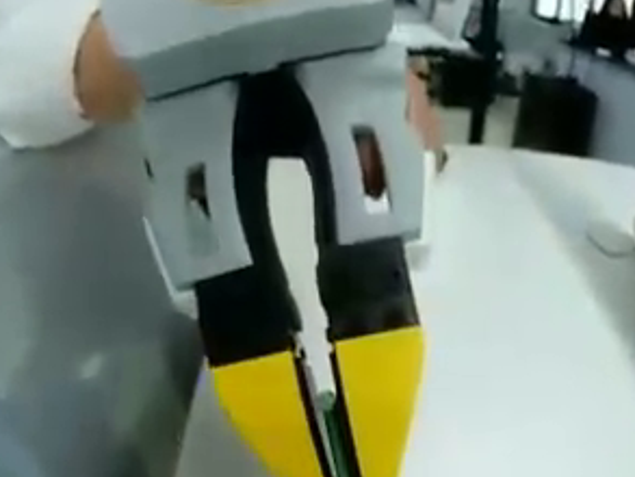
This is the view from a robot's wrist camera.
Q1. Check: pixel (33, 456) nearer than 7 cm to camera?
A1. Nope

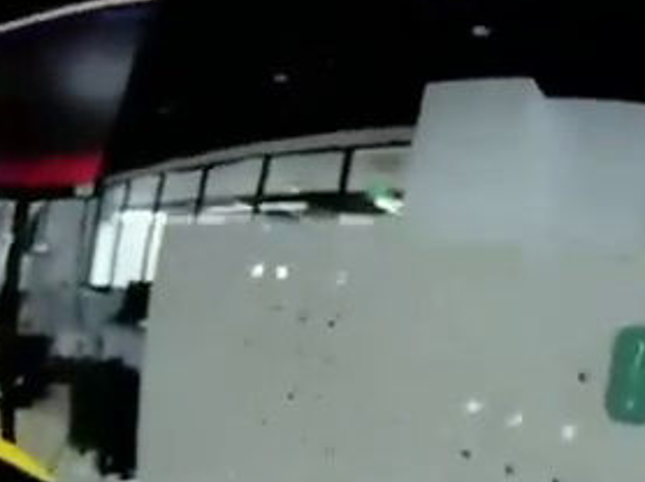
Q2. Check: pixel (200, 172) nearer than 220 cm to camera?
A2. Nope

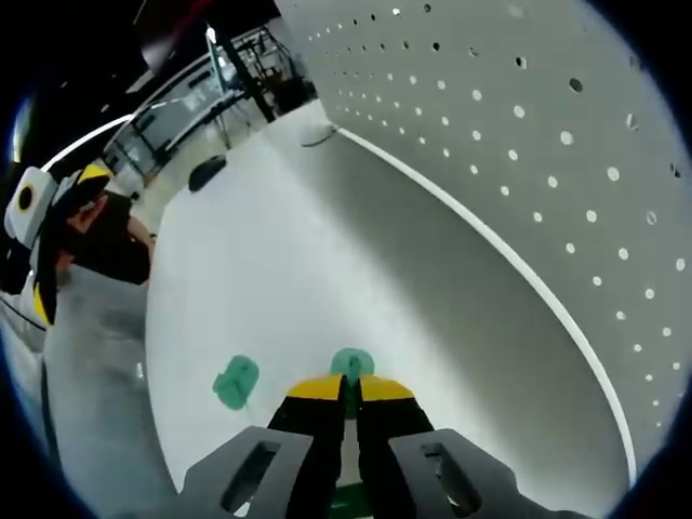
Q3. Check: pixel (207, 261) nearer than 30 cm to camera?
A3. Yep

